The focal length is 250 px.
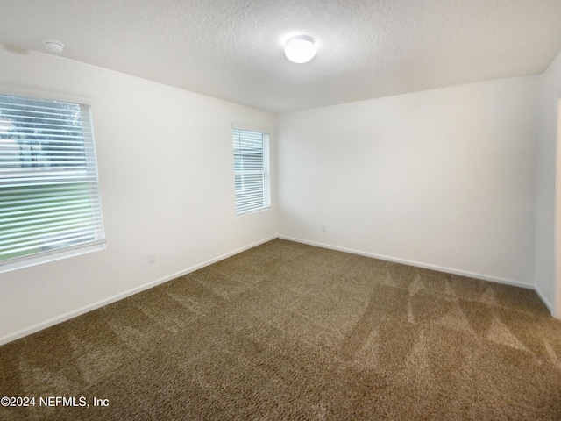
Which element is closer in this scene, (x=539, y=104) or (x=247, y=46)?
(x=247, y=46)

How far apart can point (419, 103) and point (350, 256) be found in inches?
93.9

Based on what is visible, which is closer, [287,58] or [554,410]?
[554,410]

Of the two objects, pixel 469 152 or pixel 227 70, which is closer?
pixel 227 70

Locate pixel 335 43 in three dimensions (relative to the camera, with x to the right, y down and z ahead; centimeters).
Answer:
(44, -134, 201)

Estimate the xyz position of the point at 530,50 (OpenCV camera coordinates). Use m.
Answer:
(2.14, -1.36, 2.12)

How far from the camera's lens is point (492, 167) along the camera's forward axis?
2953 millimetres

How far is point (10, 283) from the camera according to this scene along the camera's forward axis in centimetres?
210

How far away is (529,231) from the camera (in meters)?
2.85

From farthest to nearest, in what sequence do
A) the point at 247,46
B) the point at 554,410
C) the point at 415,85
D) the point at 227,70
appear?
the point at 415,85 → the point at 227,70 → the point at 247,46 → the point at 554,410

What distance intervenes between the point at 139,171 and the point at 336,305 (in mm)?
2641

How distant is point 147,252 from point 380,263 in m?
3.19

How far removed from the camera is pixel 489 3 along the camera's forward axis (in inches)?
59.5

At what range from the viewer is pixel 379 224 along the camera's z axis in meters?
3.85

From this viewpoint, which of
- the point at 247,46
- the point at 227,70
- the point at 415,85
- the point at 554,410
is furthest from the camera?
the point at 415,85

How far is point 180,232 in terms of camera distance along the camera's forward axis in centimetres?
333

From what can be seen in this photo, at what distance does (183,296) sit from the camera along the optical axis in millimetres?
2863

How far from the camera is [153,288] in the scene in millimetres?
3043

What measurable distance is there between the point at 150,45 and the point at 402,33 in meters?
1.97

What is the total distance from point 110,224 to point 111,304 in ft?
2.82

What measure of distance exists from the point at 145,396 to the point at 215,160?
286 centimetres

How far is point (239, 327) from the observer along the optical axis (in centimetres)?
229

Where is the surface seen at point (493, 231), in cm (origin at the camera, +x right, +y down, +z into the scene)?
(259, 26, 304)
